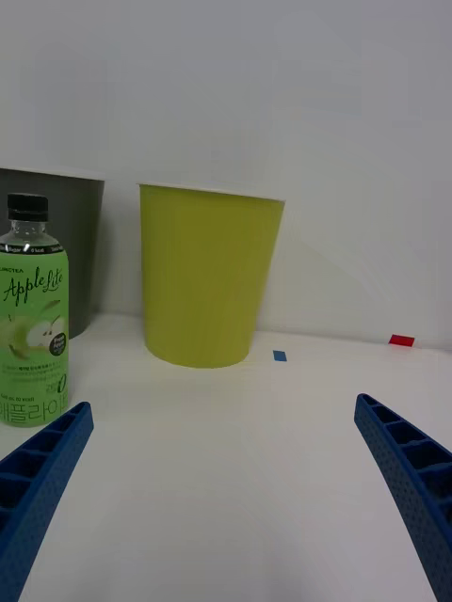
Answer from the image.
Query: How much more remote from the camera is the point at (306, 19) than the white table at (235, 508) (m)?
Result: 0.228
Query: How much more remote from the camera is the point at (246, 431) than the point at (393, 550) (m)?
Result: 0.114
Query: Tell me how far into the scene the point at (153, 35) sits, measured from the camera. Give it in m.
Result: 0.513
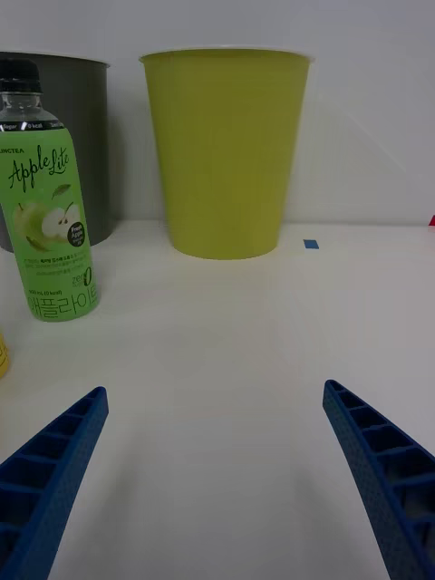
Query: How much more remote from the camera is the point at (137, 107) than the point at (290, 271) (m)?
Result: 0.099
Query: Tell me how far into the scene the green bottle at (50, 195) sits, measured from the camera. Give it in m.
Result: 0.275
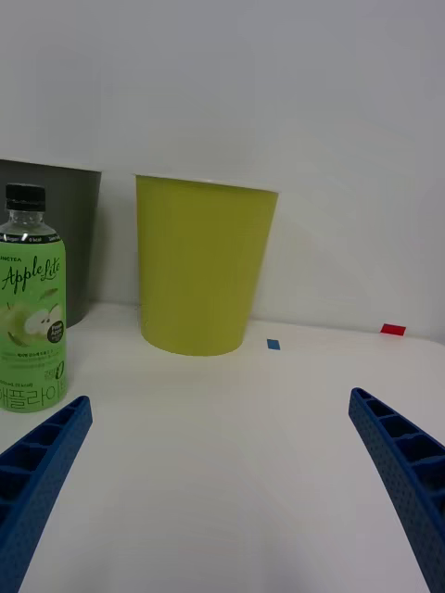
Query: Tell me how far into the scene the gray bin at (78, 232) sits, measured from the camera. Give it in m.
Result: 0.497
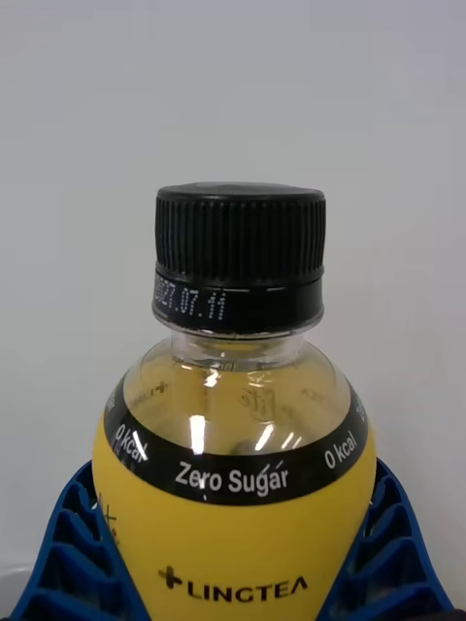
Query: Tell me how far into the scene the point at (17, 478) sits, measured from the camera. Give it in m.
Result: 0.295
